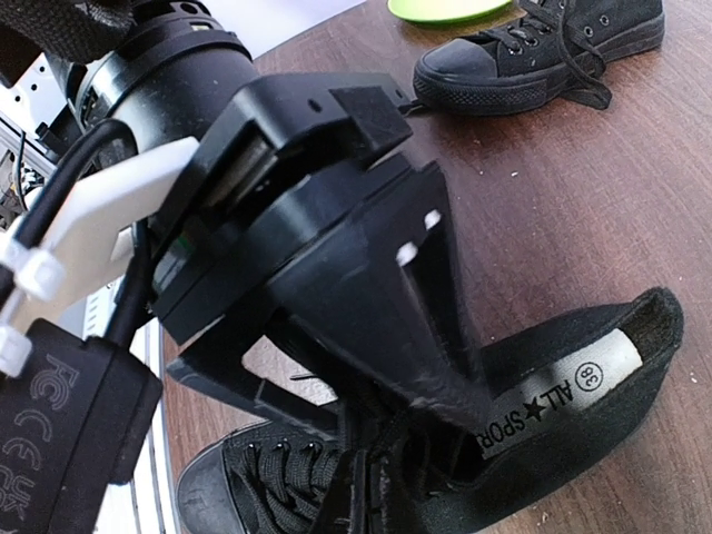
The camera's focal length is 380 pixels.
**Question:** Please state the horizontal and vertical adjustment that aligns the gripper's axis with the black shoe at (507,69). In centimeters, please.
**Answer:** It's 9.2 centimetres right and 11.8 centimetres up in the gripper's frame.

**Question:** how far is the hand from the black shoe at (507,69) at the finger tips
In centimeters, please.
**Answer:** 23.3 centimetres in a straight line.

